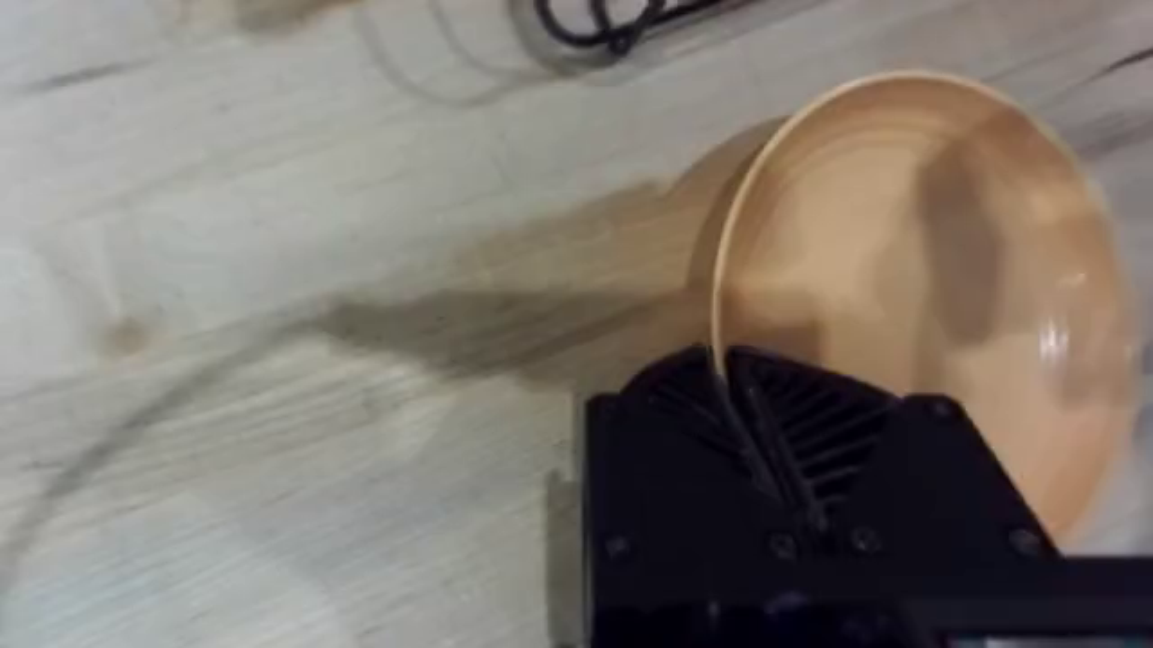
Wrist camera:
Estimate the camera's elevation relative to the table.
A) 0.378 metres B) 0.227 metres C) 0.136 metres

B) 0.227 metres

